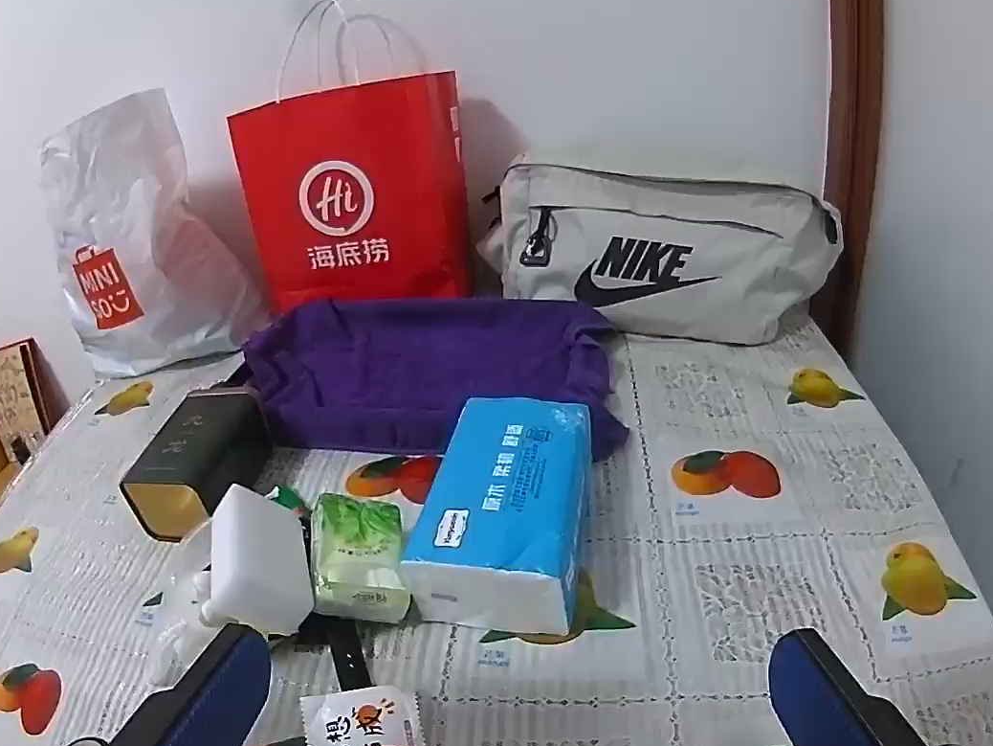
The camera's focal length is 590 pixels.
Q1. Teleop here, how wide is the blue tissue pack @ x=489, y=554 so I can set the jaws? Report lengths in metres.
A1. 0.091 metres

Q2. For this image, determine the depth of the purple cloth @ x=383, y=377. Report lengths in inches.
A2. 21.7 inches

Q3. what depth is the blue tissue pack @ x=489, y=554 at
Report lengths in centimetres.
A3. 30.6 centimetres

